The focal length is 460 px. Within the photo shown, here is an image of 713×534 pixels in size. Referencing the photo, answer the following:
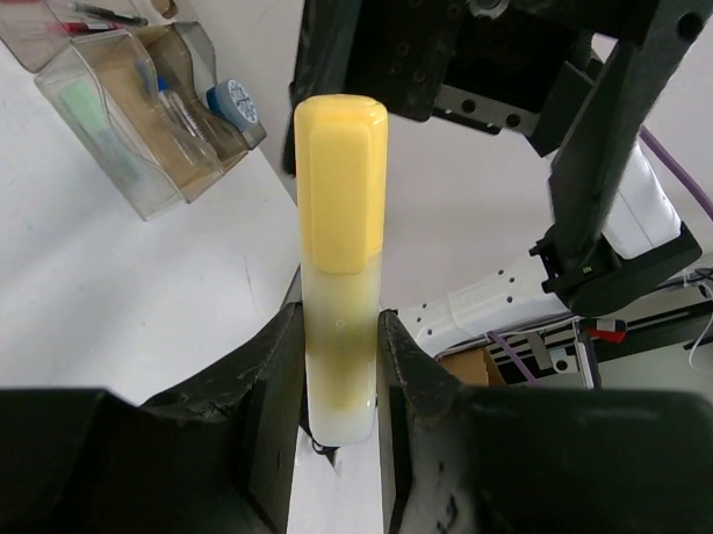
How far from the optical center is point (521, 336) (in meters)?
0.974

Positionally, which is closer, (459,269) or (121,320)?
(121,320)

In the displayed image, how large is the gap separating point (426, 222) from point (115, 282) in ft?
1.806

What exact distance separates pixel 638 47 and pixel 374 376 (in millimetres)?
133

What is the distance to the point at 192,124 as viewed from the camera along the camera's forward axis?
53.5 centimetres

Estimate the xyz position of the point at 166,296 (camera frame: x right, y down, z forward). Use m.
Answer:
(-0.187, 0.029, 0.449)

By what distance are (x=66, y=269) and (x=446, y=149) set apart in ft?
1.880

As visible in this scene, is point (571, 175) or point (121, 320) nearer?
point (571, 175)

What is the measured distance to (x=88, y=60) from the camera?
0.437 meters

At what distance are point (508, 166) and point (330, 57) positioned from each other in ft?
2.201

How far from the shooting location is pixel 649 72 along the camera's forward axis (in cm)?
13.7

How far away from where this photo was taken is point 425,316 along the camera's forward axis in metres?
0.550

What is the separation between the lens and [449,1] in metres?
0.169

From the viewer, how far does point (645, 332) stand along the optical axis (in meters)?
2.486

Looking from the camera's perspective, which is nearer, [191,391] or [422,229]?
[191,391]

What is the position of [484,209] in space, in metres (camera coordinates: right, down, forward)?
(0.224, -0.100, 0.795)

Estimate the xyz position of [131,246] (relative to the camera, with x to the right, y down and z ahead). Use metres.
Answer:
(-0.213, -0.019, 0.431)

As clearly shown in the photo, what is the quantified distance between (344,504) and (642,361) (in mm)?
2437

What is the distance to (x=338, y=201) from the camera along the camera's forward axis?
0.389 ft

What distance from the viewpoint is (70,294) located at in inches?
14.15

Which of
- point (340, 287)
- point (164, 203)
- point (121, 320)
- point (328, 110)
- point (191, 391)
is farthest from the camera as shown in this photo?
point (164, 203)

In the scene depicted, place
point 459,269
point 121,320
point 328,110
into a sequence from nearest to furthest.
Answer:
point 328,110 → point 121,320 → point 459,269
